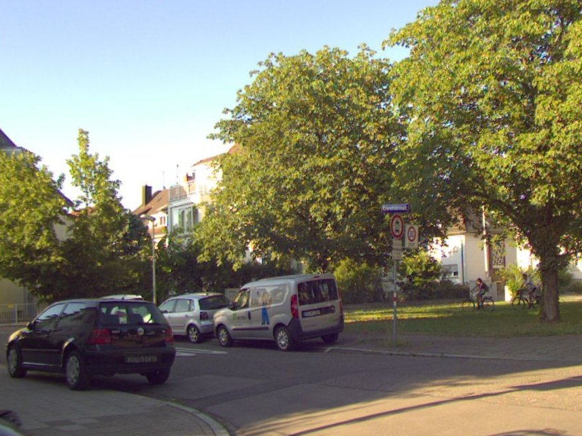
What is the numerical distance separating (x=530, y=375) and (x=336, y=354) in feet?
16.0

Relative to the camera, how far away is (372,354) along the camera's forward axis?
45.9 feet

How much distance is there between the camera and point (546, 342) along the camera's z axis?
14.9m

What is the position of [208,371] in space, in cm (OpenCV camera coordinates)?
(-147, 264, 1189)

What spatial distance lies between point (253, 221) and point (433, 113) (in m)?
7.38

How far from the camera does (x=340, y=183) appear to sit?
2599 centimetres

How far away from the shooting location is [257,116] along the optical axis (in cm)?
2485

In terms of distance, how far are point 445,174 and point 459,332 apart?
487 centimetres

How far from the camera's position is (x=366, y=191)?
24.4 metres

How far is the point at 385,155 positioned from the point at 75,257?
15.7m

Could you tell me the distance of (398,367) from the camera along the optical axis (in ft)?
36.4

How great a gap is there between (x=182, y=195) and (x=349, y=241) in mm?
24736

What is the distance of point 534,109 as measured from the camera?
60.9 ft

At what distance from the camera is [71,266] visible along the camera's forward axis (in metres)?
31.4

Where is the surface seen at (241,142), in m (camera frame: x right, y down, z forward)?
(-2.09, -3.06, 28.59)

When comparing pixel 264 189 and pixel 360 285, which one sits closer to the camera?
pixel 264 189

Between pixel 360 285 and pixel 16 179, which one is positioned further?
pixel 360 285

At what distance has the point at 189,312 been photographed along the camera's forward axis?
21.2 meters

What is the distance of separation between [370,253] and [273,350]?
13108 mm

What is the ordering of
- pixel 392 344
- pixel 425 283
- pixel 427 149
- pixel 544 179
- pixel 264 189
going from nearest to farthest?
1. pixel 392 344
2. pixel 544 179
3. pixel 427 149
4. pixel 264 189
5. pixel 425 283

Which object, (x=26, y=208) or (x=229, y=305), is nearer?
(x=229, y=305)

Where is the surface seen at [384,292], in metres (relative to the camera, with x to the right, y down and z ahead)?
(6.12, 4.74, 44.23)

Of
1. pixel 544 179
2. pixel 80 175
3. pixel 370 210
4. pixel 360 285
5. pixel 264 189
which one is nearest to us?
pixel 544 179
